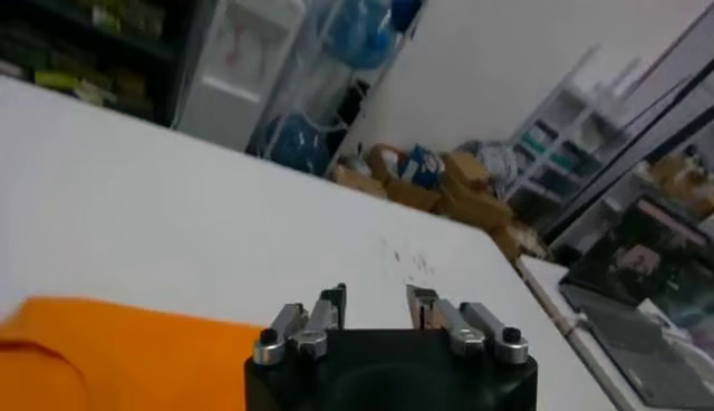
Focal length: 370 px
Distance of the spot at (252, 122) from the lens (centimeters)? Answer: Estimated at 160.7 cm.
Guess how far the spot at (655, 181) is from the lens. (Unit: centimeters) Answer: About 233.1 cm.
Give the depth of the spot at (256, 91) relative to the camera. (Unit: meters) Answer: Roughly 1.542 m from the viewpoint.
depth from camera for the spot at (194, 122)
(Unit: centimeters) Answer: The spot at (194, 122) sits about 152.2 cm away.
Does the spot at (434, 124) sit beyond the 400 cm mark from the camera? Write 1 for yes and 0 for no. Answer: 0
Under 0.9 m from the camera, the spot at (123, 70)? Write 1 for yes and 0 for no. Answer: 0
